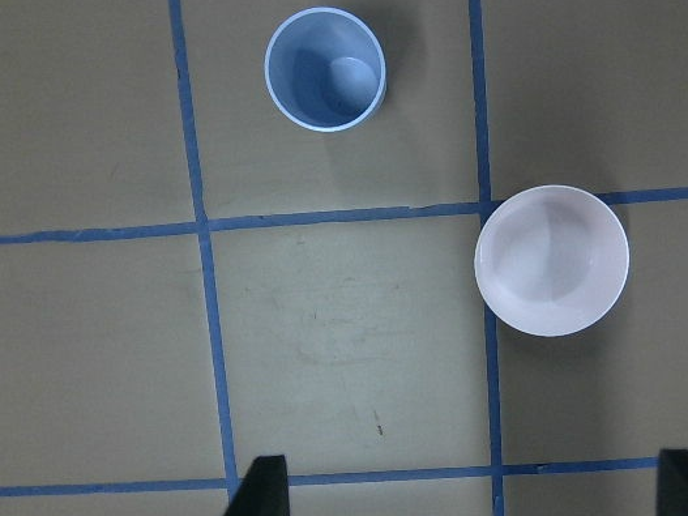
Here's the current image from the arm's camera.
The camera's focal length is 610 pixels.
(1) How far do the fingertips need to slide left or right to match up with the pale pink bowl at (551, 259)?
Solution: Looks like 8.9 centimeters to the right.
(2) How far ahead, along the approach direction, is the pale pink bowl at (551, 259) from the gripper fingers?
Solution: It's 32.5 centimeters.
